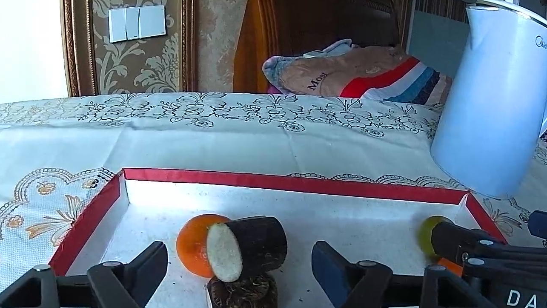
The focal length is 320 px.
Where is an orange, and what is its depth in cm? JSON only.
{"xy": [190, 243], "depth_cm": 19.2}
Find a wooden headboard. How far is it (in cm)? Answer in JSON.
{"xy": [299, 9], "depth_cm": 117.2}
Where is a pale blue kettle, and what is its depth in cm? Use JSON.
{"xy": [507, 91], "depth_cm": 25.9}
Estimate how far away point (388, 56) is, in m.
1.509
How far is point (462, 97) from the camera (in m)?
0.311
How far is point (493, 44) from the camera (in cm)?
25.4
